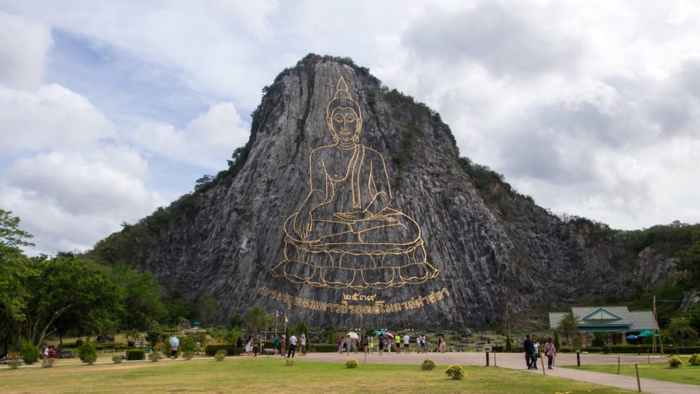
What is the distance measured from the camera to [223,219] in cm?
7325

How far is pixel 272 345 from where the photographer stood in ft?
136

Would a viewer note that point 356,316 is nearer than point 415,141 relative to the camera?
Yes

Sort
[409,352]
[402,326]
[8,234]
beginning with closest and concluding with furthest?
[8,234], [409,352], [402,326]

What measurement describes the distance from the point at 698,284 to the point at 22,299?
4882 cm

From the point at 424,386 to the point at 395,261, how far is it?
1810 inches

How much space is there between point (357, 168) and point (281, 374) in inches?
1914

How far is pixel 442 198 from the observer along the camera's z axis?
237ft

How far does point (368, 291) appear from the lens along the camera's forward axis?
61.0 metres

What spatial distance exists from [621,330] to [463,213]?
2567cm

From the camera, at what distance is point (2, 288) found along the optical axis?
31.1 metres

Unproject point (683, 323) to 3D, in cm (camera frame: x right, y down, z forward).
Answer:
(2406, 909, 4188)

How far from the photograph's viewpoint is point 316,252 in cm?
6303

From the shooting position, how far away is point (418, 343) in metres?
39.8

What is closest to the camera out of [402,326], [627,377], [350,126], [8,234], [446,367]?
[627,377]

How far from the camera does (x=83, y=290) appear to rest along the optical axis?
130ft

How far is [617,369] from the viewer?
923 inches

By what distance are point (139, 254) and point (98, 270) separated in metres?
28.9

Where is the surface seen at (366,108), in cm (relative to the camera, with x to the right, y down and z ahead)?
(226, -1192, 7825)

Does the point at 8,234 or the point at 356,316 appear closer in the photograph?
the point at 8,234

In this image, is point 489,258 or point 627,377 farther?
point 489,258

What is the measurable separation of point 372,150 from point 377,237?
43.7 feet

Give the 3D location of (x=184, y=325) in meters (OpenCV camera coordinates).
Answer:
(-16.21, 12.65, 57.06)
